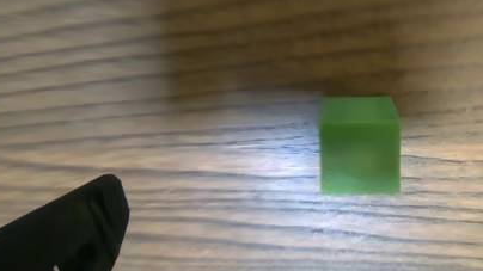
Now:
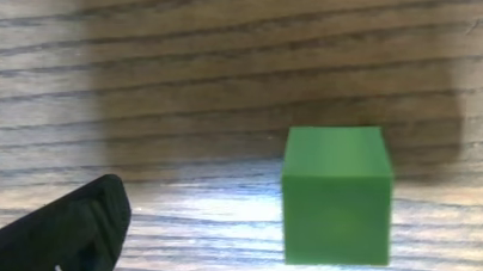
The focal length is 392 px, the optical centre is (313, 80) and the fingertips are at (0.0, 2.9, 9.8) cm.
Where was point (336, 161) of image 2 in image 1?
[359, 114]
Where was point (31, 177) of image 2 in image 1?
[124, 141]
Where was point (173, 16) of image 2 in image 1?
[234, 14]
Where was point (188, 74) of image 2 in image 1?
[244, 58]
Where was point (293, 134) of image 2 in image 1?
[325, 100]
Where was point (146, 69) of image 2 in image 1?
[213, 55]
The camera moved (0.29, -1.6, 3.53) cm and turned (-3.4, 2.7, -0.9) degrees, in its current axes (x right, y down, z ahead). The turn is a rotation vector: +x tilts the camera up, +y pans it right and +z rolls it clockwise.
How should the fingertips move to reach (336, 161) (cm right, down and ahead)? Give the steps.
In image 1: (359, 114)
Lens distortion: small
With the camera's turn undone = (359, 114) rotated by (3.4, -2.7, 0.9) degrees = (340, 91)
Shift in y = 91 − 161 = -70 px
Pixels from centre = 91 − 80 = 11 px
Depth = (focal length × move down − pixels from centre × move ahead) ÷ shift = (392 × (-1.6) − 11 × 3.53) ÷ (-70) = (-627.2 − 38.83) ÷ (-70) = -666.03 ÷ (-70) = 9.5 cm
Right of the camera = (x − centre x) × depth ÷ focal length = (336 − 313) × 9.5 ÷ 392 = 0.6 cm
Down from the camera = (y − centre y) × depth ÷ focal length = (161 − 80) × 9.5 ÷ 392 = 2.0 cm
From the fingertips = (right, down, depth) − fingertips = (0.6, 2.0, 9.5) − (0.0, 2.9, 9.8) = (0.6, -0.9, -0.3) cm
Would the fingertips close on that exact spot? yes
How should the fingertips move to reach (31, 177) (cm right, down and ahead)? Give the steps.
In image 1: (124, 141)
Lens distortion: small
With the camera's turn undone = (124, 141) rotated by (3.4, -2.7, 0.9) degrees = (101, 115)
Shift in x = 101 − 31 = 70 px
Pixels from centre = 101 − 313 = -212 px
Depth = (focal length × move right − pixels from centre × move ahead) ÷ shift = (392 × 0.29 − (-212) × 3.53) ÷ 70 = (113.68 − (-748.36)) ÷ 70 = 862.04 ÷ 70 = 12.3 cm
Right of the camera ≈ -9.0 cm
Down from the camera ≈ 3.1 cm
From the fingertips = (right, down, depth) − fingertips = (-9.0, 3.1, 12.3) − (0.0, 2.9, 9.8) = (-9.0, 0.2, 2.5) cm
Would the fingertips close on that exact spot? no
